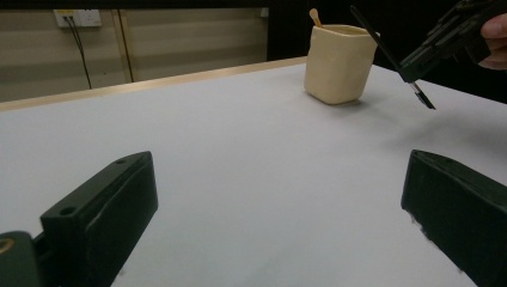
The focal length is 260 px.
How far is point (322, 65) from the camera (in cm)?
40.1
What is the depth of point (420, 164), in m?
0.083
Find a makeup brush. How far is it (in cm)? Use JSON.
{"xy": [313, 14], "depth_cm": 39.5}
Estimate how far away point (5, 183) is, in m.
0.236
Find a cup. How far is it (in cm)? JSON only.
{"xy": [342, 43], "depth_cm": 36.7}
